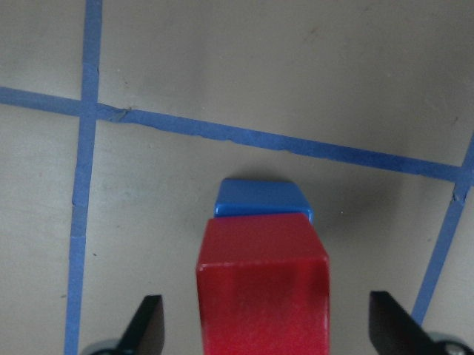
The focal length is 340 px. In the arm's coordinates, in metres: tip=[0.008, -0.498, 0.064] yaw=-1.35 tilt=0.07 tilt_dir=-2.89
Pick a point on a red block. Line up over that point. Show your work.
Red block: at (262, 269)
Where the gripper would land: (264, 302)
Error right in the picture ≈ -0.002 m
Error up in the picture ≈ 0.029 m
Picture right, in the arm's axes = (cos(yaw), sin(yaw)) = (cos(-1.35), sin(-1.35)) = (0.219, -0.976)
Picture up, in the arm's axes = (-sin(yaw), cos(yaw)) = (0.976, 0.219)
Move = error right * picture right + error up * picture up = -0.002 * (0.219, -0.976) + 0.029 * (0.976, 0.219) = (0.028, 0.008) m
Goal = tip + move = (0.008, -0.498) + (0.028, 0.008) = (0.036, -0.490) m
Distance to move = sqrt(0.028^2 + 0.008^2) = 0.029 m
Lined up to begin with (within 0.02 m)? 0.029 >= 0.02, so no
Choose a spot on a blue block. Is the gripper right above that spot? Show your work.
Blue block: at (242, 197)
Where the gripper would land: (264, 302)
Error right in the picture ≈ -0.009 m
Error up in the picture ≈ 0.043 m
Picture right, in the arm's axes = (cos(yaw), sin(yaw)) = (cos(-1.35), sin(-1.35)) = (0.219, -0.976)
Picture up, in the arm's axes = (-sin(yaw), cos(yaw)) = (0.976, 0.219)
Move = error right * picture right + error up * picture up = -0.009 * (0.219, -0.976) + 0.043 * (0.976, 0.219) = (0.040, 0.018) m
Goal = tip + move = (0.008, -0.498) + (0.040, 0.018) = (0.048, -0.480) m
Distance to move = sqrt(0.040^2 + 0.018^2) = 0.044 m
Lined up (within 0.02 m)? 0.044 >= 0.02, so no
